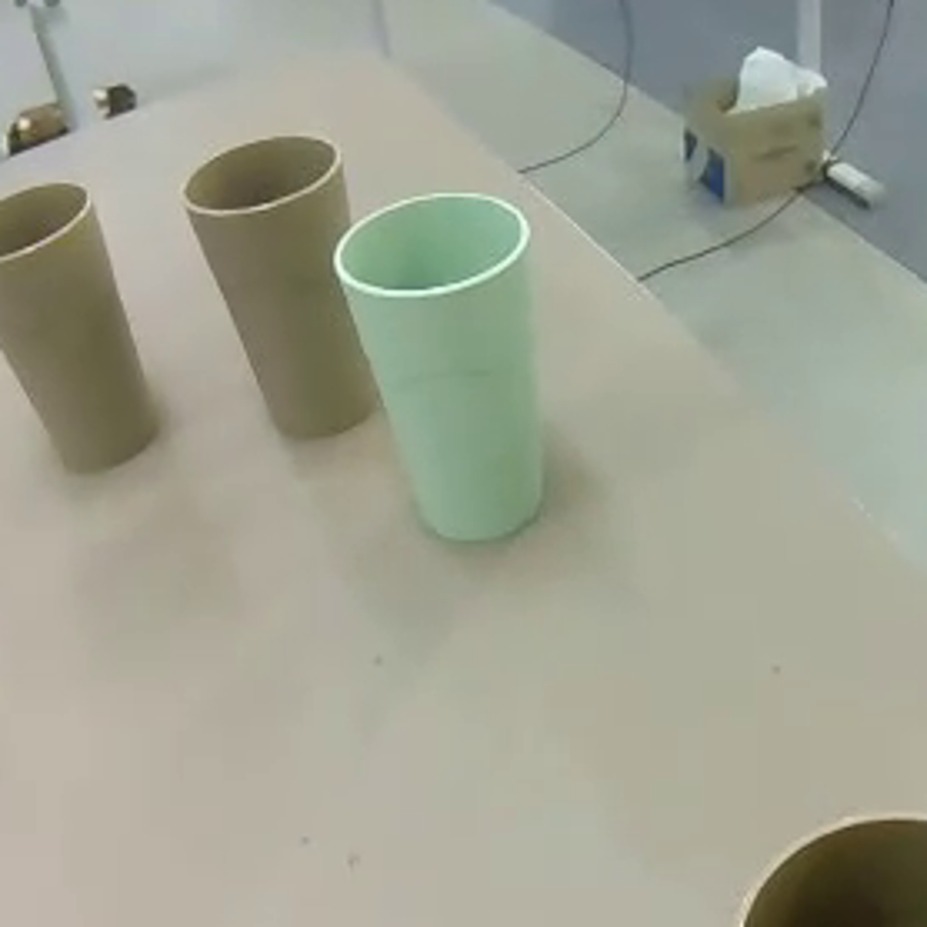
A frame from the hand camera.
Width across the mint-green tumbler at (428, 248), please. Write numbers in words.
seven centimetres
The mint-green tumbler at (428, 248): how long? Write numbers in words.
seventeen centimetres
Depth reading at the mint-green tumbler at (428, 248)? Write numbers in words.
fifty-six centimetres
How far would I have to move to get from the mint-green tumbler at (428, 248) to the brown cup at (265, 248) in a straight line? Write numbers in words.
nine centimetres
